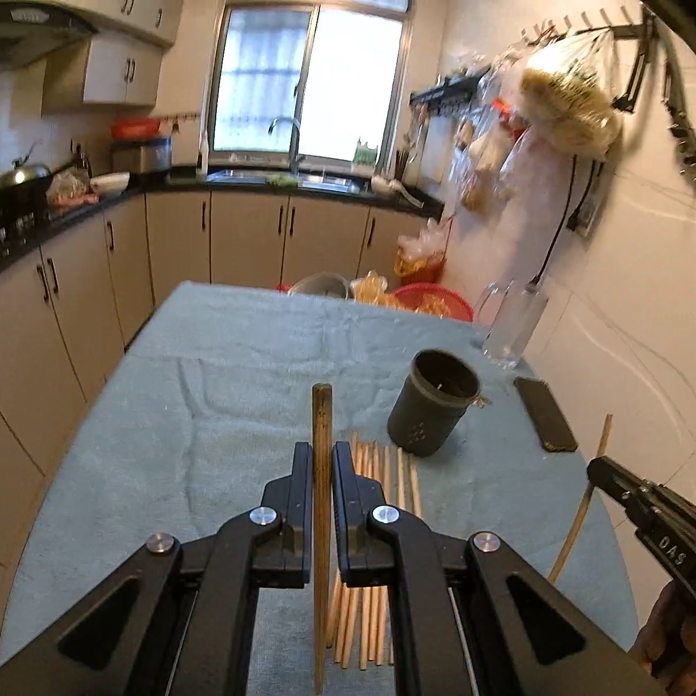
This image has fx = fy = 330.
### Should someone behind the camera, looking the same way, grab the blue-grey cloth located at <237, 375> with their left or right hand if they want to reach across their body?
right

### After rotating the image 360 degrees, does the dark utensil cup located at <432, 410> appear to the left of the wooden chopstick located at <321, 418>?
no

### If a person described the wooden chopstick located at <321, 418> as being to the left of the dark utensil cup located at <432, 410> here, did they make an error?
no

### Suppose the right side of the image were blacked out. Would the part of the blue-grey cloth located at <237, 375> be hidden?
no

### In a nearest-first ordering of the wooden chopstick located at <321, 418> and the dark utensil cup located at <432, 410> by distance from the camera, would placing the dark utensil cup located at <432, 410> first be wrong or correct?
wrong

